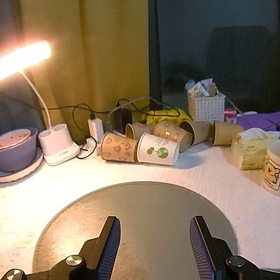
which one is more distant the purple bowl at pixel (13, 150) or the basket at pixel (206, 106)
The basket
Need the farther of the round grey mat at pixel (137, 250) and the lit desk lamp at pixel (54, 148) from the camera.
The lit desk lamp
Not the length, the width: how wide is the brown patterned cup at pixel (118, 151)?
0.086 m
How long would a straight line from the tissue pack at pixel (254, 148) to the brown patterned cup at pixel (118, 151) be?
0.308 m
Can you measure the purple bowl at pixel (13, 150) to the basket at pixel (206, 106)?
0.530 m
